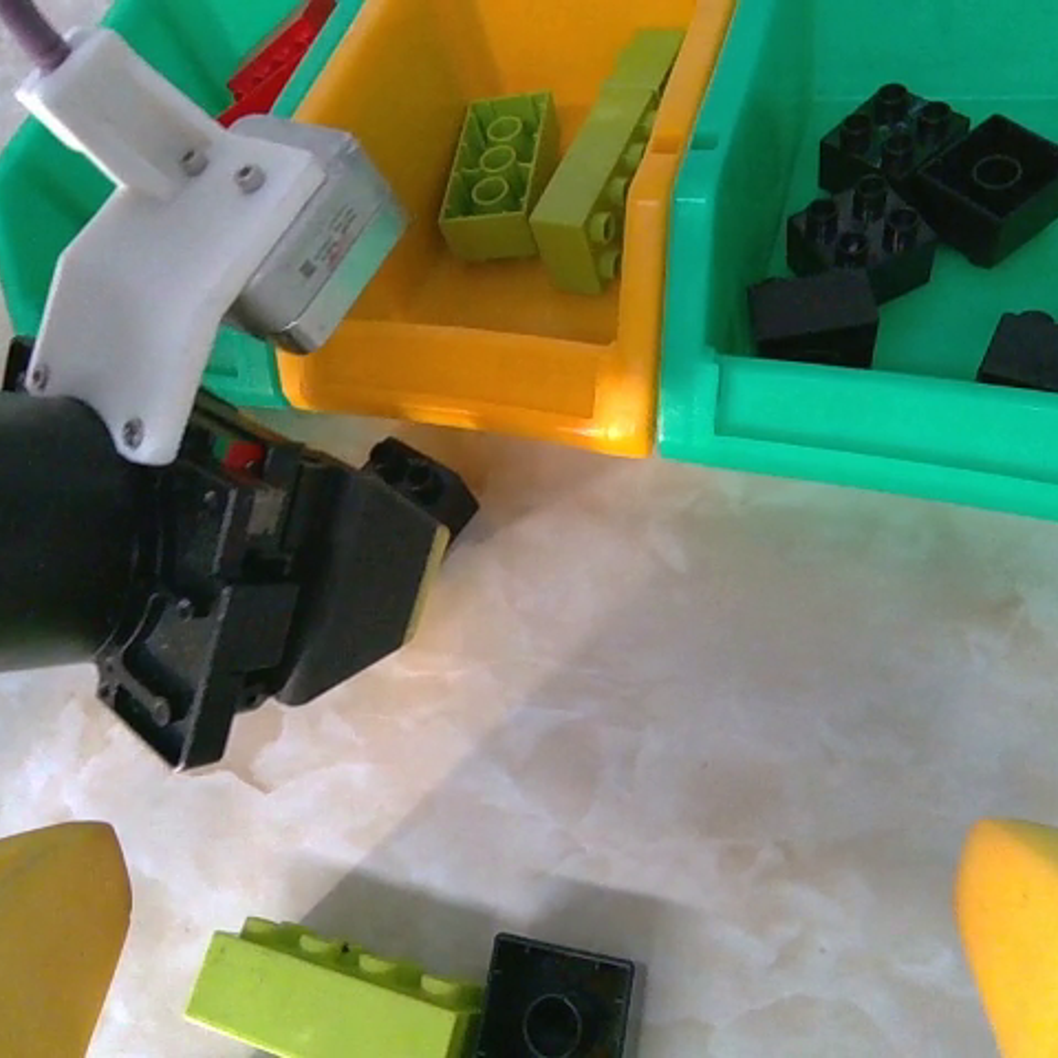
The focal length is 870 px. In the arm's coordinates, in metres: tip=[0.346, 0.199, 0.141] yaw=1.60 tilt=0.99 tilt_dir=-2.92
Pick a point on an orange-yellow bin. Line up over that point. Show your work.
Orange-yellow bin: at (452, 342)
Where the gripper would land: (697, 951)
Error right in the image ≈ -0.047 m
Error up in the image ≈ 0.154 m
Image right, in the arm's axes = (cos(yaw), sin(yaw)) = (cos(1.60), sin(1.60)) = (-0.029, 1.000)
Image up, in the arm's axes = (-sin(yaw), cos(yaw)) = (-1.000, -0.029)
Move = error right × image right + error up × image up = -0.047 × (-0.029, 1.000) + 0.154 × (-1.000, -0.029) = (-0.153, -0.051) m
Target = tip + move = (0.346, 0.199) + (-0.153, -0.051) = (0.193, 0.148) m
Distance to move = √((-0.153)² + (-0.051)²) = 0.161 m
Lined up before moving (within 0.02 m)? 0.161 ≥ 0.02, so no
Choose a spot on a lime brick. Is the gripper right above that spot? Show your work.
Lime brick: at (505, 155)
Where the gripper would land: (697, 951)
Error right in the image ≈ -0.039 m
Error up in the image ≈ 0.256 m
Image right, in the arm's axes = (cos(yaw), sin(yaw)) = (cos(1.60), sin(1.60)) = (-0.029, 1.000)
Image up, in the arm's axes = (-sin(yaw), cos(yaw)) = (-1.000, -0.029)
Move = error right × image right + error up × image up = -0.039 × (-0.029, 1.000) + 0.256 × (-1.000, -0.029) = (-0.255, -0.046) m
Target = tip + move = (0.346, 0.199) + (-0.255, -0.046) = (0.091, 0.153) m
Distance to move = √((-0.255)² + (-0.046)²) = 0.259 m
Lined up (within 0.02 m)? 0.259 ≥ 0.02, so no
